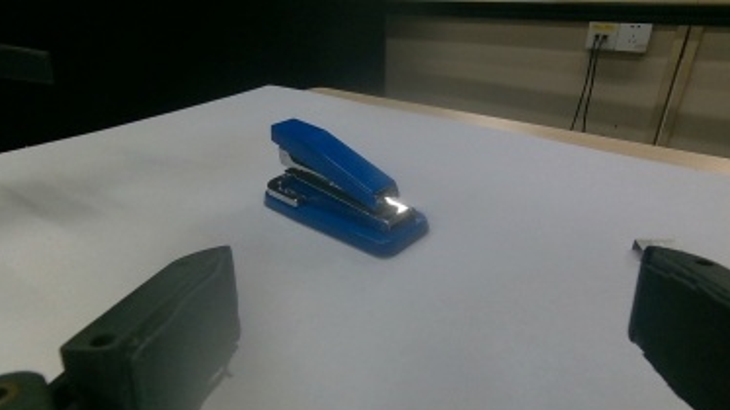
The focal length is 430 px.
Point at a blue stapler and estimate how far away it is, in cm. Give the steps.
Position in the image: (332, 192)
Opposite edges: (324, 231), (359, 157)
Size in the image = √((359 − 324)² + (231 − 157)²) = 82 px
Physical size ≈ 5.6 cm
Depth = focal length × physical size ÷ size in the image = 430 × 5.6 ÷ 82 = 29.4 cm
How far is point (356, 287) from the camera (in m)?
0.244
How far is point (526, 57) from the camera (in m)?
1.431
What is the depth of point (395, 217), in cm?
27.4
